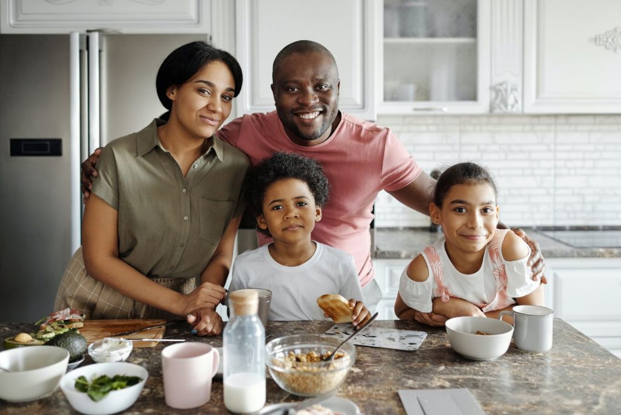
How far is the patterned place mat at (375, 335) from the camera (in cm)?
131.9
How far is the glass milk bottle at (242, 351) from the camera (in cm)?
95.0
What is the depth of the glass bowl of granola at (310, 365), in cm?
98.3
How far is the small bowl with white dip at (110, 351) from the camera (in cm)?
115.4
